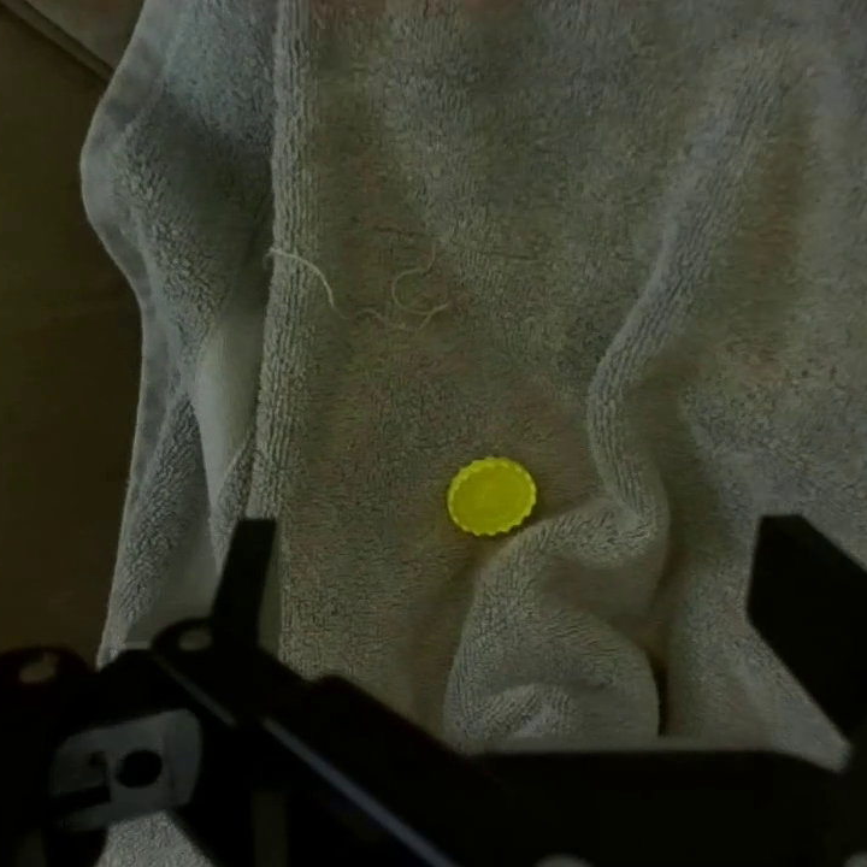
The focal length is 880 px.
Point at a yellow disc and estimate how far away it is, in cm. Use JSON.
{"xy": [490, 495], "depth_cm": 31.3}
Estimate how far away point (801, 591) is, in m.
0.142
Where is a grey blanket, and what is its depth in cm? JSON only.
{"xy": [646, 272], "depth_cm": 28.6}
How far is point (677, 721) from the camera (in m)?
0.319
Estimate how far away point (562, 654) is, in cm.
30.4
